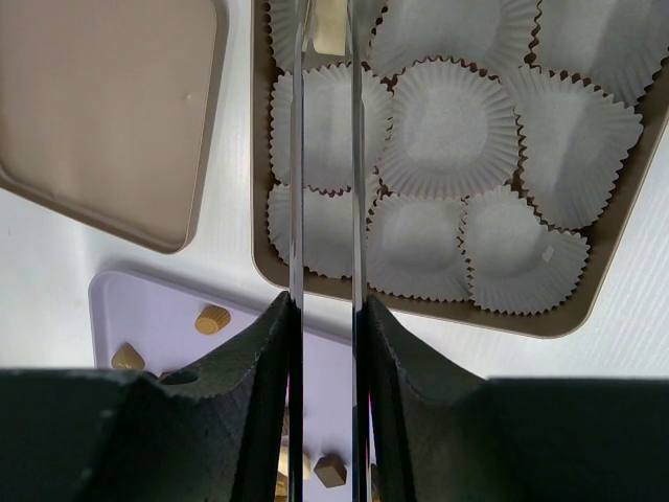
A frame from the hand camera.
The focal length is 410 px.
**Where along the depth axis is the spot at pixel <177, 315>, counting from the camera? (Unit: millimetres)**
341

**How far is the spot at pixel <435, 121> from where the picture was taken? (Unit: millimetres)**
228

**closer to camera: the spot at pixel <439, 221> or the spot at pixel <324, 18>?**
spot at pixel <324, 18>

**I want to know how far the spot at pixel <356, 84> is from the camera. (Unit: millimetres)**
209

**Estimate depth: the spot at pixel <401, 354>. (Unit: millimetres)**
93

**how far away is the spot at pixel <78, 293> from the camera in this shot
(Unit: millimetres)**
362

**Any idea how far the spot at pixel <401, 354> is from the spot at pixel <324, 18>? (Unit: millimetres)**
159

